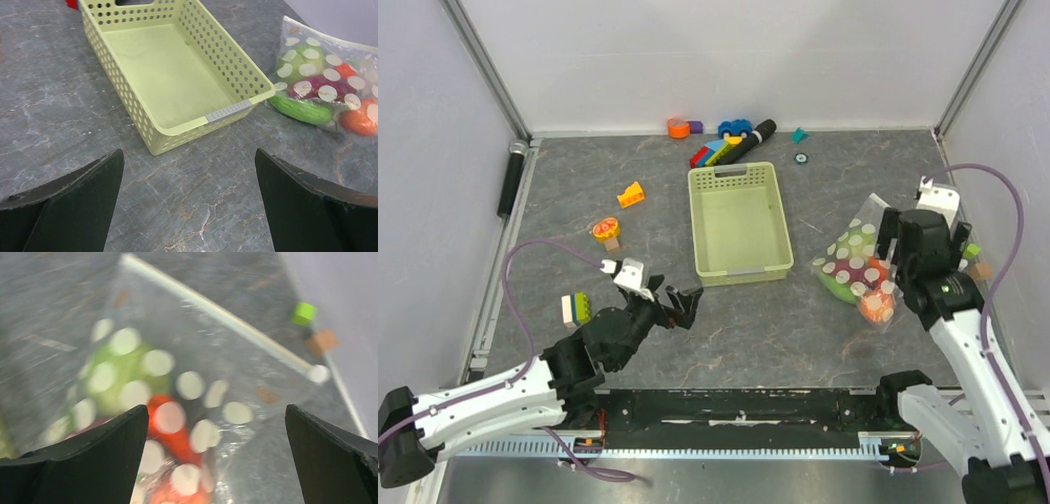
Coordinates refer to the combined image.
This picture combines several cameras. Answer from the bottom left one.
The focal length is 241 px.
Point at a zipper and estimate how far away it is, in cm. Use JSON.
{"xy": [224, 314], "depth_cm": 26.9}
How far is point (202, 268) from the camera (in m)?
0.379
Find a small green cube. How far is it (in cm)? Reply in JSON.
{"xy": [304, 312], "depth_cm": 36.5}
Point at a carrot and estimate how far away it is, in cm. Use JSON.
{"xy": [177, 439], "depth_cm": 22.4}
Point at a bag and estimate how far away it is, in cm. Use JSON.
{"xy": [251, 353], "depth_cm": 25.2}
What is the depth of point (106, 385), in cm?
23.5
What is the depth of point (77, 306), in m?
0.338
